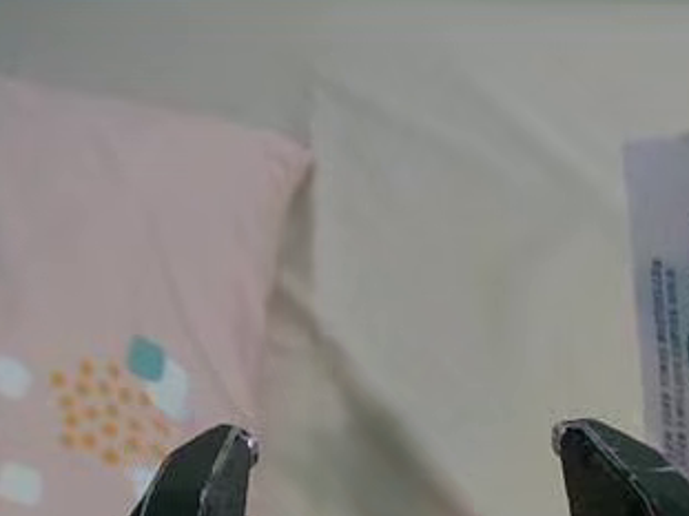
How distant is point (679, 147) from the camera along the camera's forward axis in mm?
250

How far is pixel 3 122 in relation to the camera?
53.4 centimetres

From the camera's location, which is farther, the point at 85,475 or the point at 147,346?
the point at 147,346

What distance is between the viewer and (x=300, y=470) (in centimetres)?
50.5

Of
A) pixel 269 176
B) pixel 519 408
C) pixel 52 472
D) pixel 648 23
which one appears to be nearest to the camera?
pixel 52 472

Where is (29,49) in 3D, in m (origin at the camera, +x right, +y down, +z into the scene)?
(-0.280, -0.185, 0.819)

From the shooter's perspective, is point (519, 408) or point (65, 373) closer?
point (65, 373)

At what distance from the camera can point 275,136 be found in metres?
0.653

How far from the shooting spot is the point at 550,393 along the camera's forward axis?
54.2cm

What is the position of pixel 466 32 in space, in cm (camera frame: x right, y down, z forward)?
(11.2, -20.6, 84.3)

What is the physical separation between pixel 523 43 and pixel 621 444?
0.770 metres

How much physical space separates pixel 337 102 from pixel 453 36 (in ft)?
0.478

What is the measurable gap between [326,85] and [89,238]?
1.146ft

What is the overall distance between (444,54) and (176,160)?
340 mm

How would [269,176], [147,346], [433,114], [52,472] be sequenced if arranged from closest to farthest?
1. [52,472]
2. [147,346]
3. [269,176]
4. [433,114]

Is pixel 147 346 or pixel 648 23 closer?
pixel 147 346

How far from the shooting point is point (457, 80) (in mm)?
788

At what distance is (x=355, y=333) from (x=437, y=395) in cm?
6.9

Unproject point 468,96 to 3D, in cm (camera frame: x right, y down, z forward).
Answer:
(10.4, -13.5, 77.2)

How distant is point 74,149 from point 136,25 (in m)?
0.352

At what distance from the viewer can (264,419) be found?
0.531 metres

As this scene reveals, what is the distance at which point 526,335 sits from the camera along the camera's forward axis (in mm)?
575

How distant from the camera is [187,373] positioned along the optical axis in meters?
0.459
